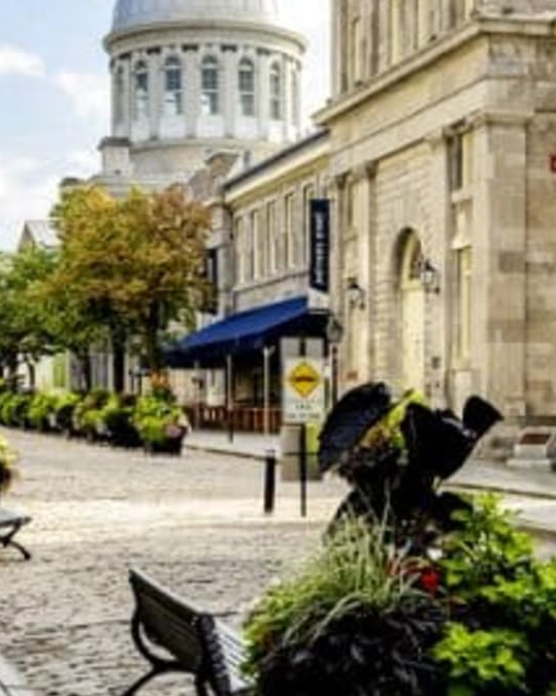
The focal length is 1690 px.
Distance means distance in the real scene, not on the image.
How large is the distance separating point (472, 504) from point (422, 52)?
30994 mm

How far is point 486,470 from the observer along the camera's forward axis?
3194 centimetres

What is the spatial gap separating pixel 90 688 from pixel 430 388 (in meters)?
27.9

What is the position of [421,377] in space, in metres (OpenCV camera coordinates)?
(3.24, 0.67, 38.19)

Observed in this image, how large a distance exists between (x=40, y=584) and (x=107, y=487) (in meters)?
13.9

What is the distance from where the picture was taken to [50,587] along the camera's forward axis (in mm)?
14668

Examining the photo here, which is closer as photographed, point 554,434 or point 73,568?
point 73,568

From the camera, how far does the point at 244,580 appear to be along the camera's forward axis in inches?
587

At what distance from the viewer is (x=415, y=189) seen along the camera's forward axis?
38.6 metres

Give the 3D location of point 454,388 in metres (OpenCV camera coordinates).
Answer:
(3.75, 0.87, 35.97)

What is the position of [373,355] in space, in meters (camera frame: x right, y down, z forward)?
(2.32, 0.19, 40.82)

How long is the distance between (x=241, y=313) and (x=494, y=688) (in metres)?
54.4

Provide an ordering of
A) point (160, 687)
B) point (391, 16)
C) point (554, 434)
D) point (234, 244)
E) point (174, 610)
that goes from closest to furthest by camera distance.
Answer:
point (174, 610), point (160, 687), point (554, 434), point (391, 16), point (234, 244)

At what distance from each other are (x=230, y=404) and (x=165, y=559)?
124 feet

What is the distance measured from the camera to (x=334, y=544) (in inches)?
241

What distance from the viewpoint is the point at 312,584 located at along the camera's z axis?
6.01 meters

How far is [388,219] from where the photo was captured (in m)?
40.4

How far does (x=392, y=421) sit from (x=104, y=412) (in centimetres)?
4244

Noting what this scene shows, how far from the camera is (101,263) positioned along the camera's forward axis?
56376 mm

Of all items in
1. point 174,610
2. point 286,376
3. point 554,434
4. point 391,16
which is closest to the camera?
point 174,610

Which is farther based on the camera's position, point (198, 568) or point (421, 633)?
point (198, 568)

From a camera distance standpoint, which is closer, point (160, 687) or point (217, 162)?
point (160, 687)

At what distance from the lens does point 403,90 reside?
1522 inches
